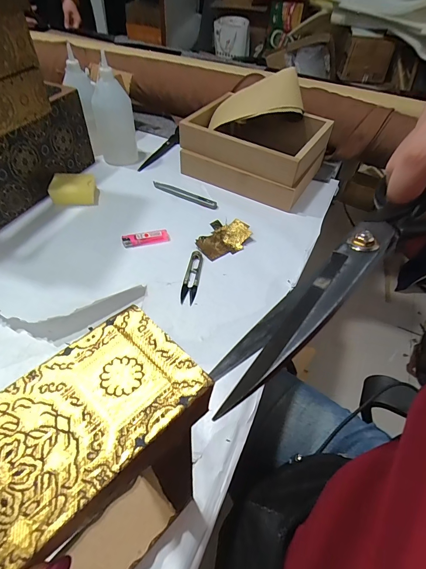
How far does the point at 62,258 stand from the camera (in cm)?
49.8

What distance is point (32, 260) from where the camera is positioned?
489mm

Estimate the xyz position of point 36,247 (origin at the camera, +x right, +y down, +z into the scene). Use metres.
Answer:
(-0.285, -0.060, 0.511)

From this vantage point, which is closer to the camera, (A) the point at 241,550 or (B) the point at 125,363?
(B) the point at 125,363

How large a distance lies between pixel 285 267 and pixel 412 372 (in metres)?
1.003

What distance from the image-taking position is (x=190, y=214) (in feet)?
1.963

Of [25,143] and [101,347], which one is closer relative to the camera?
[101,347]

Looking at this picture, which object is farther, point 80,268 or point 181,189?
point 181,189

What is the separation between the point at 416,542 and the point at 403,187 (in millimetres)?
194

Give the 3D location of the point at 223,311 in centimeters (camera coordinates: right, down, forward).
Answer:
(1.5, 3.9, 45.3)

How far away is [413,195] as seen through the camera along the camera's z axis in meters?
0.192

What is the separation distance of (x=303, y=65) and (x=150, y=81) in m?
1.157

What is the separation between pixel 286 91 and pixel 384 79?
1379mm

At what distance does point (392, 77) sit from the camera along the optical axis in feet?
5.231

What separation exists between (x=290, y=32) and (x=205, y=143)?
1.763 metres

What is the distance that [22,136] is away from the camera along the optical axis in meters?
0.512

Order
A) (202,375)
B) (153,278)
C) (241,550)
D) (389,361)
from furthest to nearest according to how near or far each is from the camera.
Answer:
1. (389,361)
2. (153,278)
3. (241,550)
4. (202,375)

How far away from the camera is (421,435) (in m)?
0.205

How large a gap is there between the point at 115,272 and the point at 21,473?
1.341ft

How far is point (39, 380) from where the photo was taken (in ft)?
0.383

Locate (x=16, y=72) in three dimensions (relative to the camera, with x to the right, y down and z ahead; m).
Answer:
(-0.271, -0.292, 0.437)

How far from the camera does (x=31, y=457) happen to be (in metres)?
0.101

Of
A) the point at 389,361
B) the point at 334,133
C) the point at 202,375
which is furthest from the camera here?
the point at 389,361
